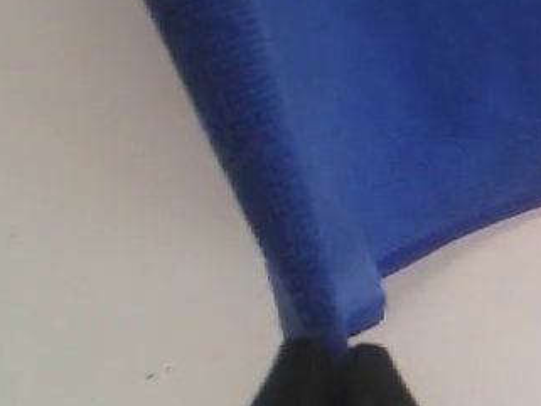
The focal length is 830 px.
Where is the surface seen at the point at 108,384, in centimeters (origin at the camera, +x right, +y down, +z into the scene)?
(-4.7, 5.3, 24.9)

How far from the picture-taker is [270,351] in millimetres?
261

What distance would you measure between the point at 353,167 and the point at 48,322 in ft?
0.336

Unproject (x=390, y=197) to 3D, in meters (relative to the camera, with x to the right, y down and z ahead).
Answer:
(0.039, -0.002, 0.267)

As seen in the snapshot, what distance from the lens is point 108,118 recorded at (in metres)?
0.252

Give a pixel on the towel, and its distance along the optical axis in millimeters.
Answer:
[469, 36], 277 millimeters

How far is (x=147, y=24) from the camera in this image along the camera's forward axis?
0.841ft

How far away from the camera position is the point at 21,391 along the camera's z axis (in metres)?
0.243

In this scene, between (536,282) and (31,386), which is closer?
(31,386)

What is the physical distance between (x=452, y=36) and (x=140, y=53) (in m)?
0.103

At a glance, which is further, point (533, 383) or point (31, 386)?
point (533, 383)

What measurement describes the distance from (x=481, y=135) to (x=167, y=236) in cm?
10.9

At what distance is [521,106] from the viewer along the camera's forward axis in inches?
11.02

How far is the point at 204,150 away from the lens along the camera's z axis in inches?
10.19

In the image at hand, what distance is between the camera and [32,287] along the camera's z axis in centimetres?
24.5

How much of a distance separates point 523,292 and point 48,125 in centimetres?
16.5

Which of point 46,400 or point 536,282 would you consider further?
point 536,282

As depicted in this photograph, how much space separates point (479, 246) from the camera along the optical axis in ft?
0.921
